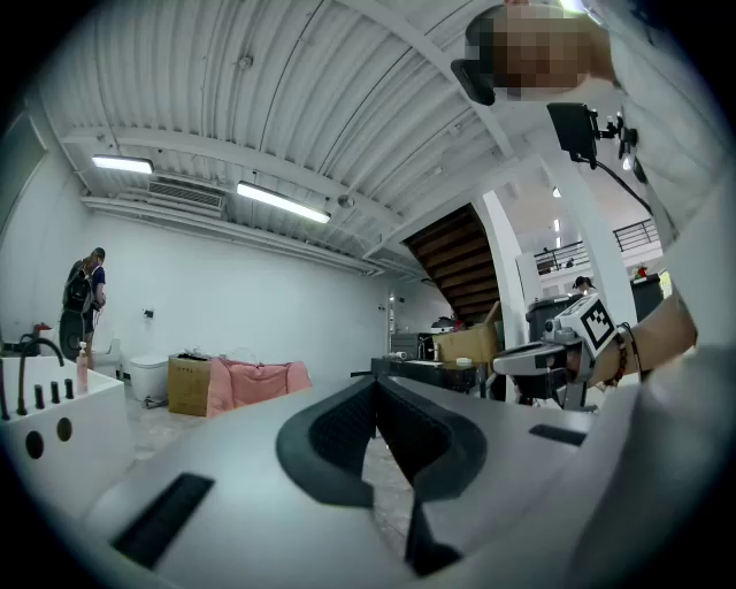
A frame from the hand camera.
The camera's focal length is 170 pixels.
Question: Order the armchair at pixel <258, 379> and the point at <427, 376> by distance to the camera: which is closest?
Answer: The armchair at pixel <258, 379> is closer.

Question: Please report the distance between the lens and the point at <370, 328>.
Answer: About 3.7 m.

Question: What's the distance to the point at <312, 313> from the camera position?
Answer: Roughly 3.0 m.

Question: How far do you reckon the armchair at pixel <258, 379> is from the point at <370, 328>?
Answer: The distance is about 2.8 m.

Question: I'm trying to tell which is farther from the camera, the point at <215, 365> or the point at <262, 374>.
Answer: The farther one is the point at <262, 374>.

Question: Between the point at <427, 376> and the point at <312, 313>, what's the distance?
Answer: 2.4 m

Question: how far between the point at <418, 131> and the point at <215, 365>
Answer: Roughly 2.5 m.

